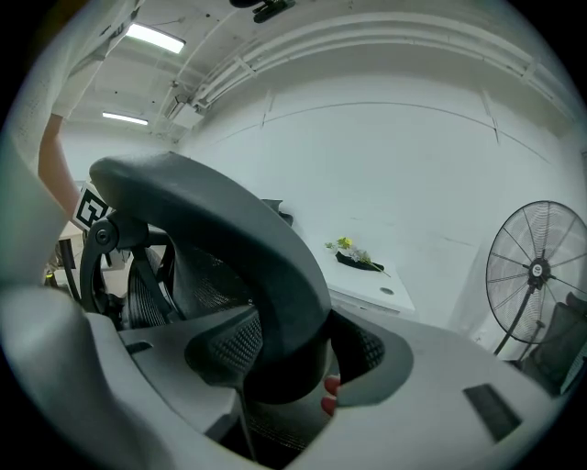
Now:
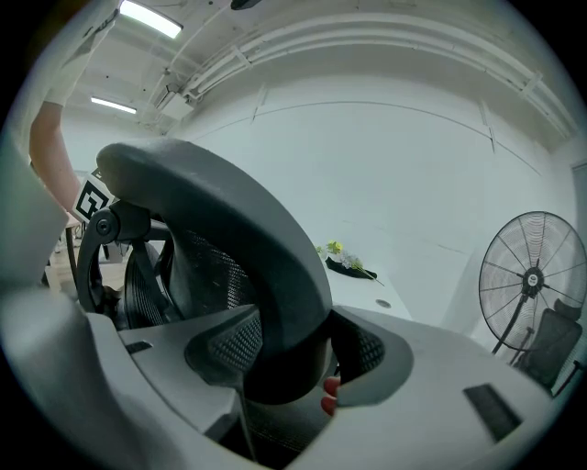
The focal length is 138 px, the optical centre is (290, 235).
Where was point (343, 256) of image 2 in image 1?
[352, 250]
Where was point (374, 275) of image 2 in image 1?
[381, 268]
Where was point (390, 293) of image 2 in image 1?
[396, 283]
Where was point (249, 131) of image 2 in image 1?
[258, 137]
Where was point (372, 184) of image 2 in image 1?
[378, 181]
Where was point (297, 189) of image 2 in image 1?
[307, 190]
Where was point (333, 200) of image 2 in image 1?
[341, 199]
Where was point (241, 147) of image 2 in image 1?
[252, 152]
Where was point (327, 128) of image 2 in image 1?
[333, 130]
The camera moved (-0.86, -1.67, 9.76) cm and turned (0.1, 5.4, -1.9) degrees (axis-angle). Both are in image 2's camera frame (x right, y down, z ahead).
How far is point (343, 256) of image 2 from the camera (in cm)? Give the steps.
In image 1: (352, 250)
Lens distortion: small
Corrected for the turn = (352, 250) rotated by (-0.1, -5.4, 1.9) degrees = (336, 251)
Disparity in x = 336 − 343 = -7 px, too small to triangulate
Estimated depth ≈ 98.7 cm
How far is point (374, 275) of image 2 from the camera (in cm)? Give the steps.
In image 1: (381, 268)
Lens distortion: too large to triangulate
Estimated depth ≈ 89.4 cm
